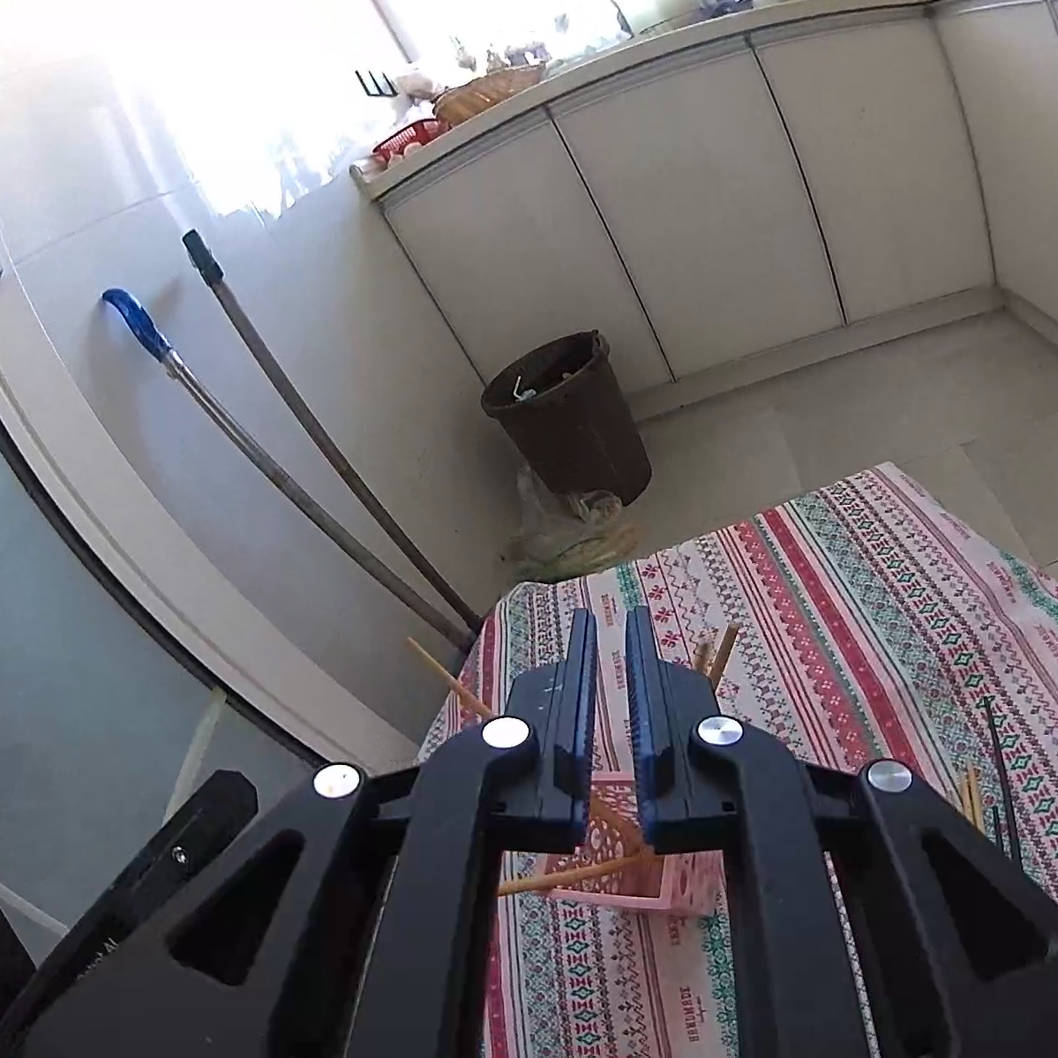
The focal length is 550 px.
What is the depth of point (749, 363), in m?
1.149
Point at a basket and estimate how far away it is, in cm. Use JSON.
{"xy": [492, 87], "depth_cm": 87.4}
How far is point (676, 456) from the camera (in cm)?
112.0
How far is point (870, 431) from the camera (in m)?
0.925
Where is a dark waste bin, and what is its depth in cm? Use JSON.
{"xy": [575, 431], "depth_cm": 94.5}
